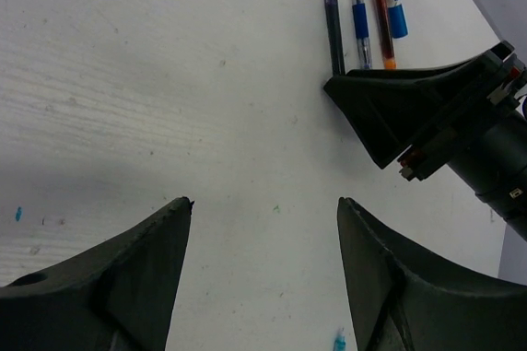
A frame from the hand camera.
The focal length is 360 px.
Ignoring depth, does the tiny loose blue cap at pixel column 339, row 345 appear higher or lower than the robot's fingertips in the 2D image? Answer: lower
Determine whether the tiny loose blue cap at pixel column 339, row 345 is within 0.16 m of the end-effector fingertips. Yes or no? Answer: no
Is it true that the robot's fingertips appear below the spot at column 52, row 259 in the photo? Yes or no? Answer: no
